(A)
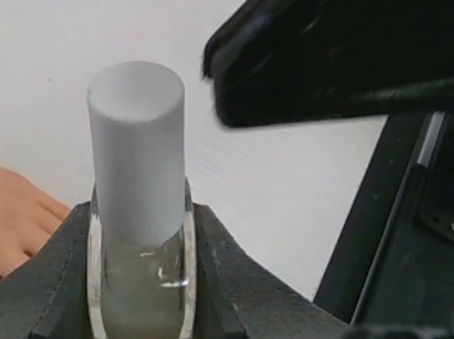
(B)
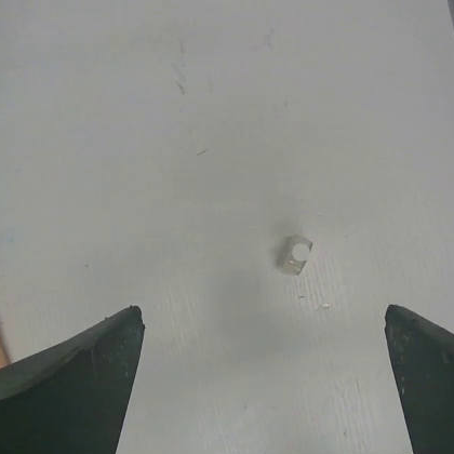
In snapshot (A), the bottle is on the left.
